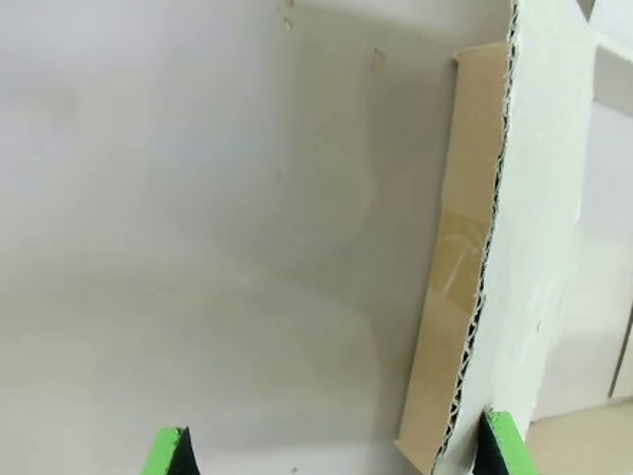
**checking depth order, pixel (416, 158) or pixel (92, 402) nearer the camera? Tell me briefly.**
Pixel (92, 402), by the look of it.

**Depth comparison between pixel (190, 148) and pixel (274, 376): which is farther? Answer in a sentence.**
Pixel (274, 376) lies farther out.

**How long would a straight line from pixel (33, 467) to pixel (274, 376) be? Answer in a sentence.**
They're about 0.153 metres apart.

**Estimate the camera's range to pixel (33, 467). Answer in a sentence.**
The depth is 0.247 metres.

